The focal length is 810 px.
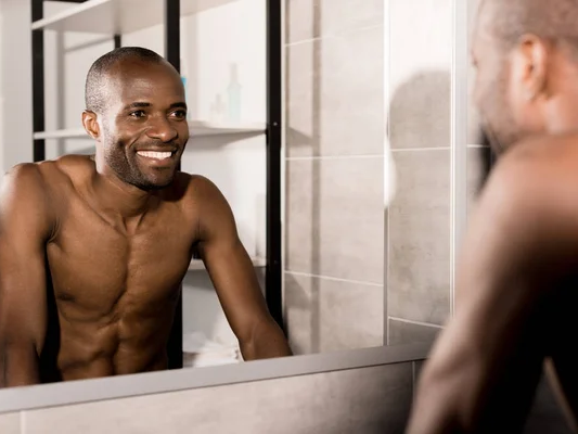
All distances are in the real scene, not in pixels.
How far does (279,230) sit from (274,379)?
2.24ft

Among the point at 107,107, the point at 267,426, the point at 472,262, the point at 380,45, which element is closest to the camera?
the point at 472,262

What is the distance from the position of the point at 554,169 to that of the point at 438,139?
0.84 metres

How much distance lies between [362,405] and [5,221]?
59 centimetres

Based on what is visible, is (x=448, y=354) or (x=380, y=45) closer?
(x=448, y=354)

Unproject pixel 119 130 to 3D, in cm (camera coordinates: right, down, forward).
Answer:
(-27, -14, 128)

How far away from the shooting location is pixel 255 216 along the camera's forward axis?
1721 millimetres

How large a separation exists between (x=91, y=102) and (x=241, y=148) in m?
0.47

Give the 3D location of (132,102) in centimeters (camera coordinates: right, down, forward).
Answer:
(-24, -18, 126)

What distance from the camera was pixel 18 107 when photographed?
140 centimetres

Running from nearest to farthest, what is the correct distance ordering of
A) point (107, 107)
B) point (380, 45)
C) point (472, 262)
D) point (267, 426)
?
point (472, 262) < point (267, 426) < point (107, 107) < point (380, 45)

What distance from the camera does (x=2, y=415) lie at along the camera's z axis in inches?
36.0

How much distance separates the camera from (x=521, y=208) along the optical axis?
0.48 meters

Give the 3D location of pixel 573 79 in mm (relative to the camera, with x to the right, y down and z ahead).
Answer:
(197, -95, 560)

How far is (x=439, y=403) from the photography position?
0.52m

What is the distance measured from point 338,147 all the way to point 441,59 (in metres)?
0.45

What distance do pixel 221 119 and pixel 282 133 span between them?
14 centimetres

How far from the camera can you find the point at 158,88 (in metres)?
1.26

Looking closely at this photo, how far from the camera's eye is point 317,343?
1525mm

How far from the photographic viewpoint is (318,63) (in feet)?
5.60

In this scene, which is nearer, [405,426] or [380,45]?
[405,426]

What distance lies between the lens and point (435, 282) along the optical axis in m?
1.32

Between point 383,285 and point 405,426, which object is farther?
point 383,285
